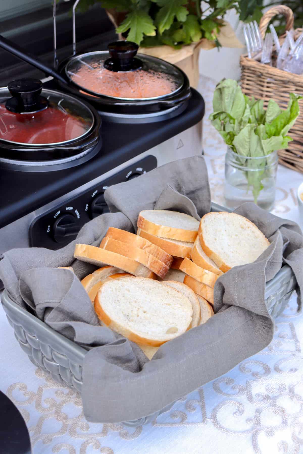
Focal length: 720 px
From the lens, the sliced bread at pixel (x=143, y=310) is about 899 millimetres away.
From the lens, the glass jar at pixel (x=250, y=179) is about 1133 millimetres away.
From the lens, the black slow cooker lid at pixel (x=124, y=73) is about 1182 millimetres away.
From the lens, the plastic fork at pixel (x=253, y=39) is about 1333 millimetres away.
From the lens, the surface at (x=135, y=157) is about 1083 millimetres away.
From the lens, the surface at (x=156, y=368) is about 806 millimetres away.
